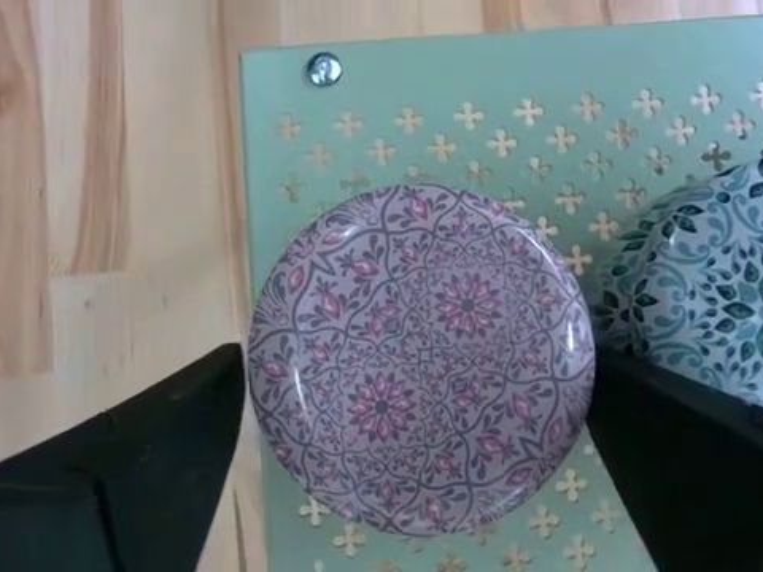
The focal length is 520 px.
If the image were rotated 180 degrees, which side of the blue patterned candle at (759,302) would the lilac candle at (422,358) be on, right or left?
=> right
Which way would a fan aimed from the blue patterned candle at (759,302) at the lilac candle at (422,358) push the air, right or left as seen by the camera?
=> left
